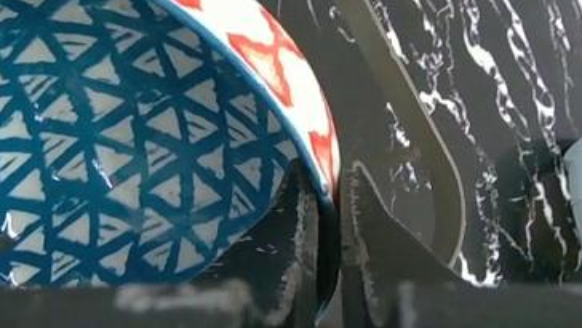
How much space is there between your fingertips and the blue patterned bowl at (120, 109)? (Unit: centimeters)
roughly 6.4 centimeters
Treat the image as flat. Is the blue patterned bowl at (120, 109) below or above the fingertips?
above
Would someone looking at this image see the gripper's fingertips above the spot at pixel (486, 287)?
yes
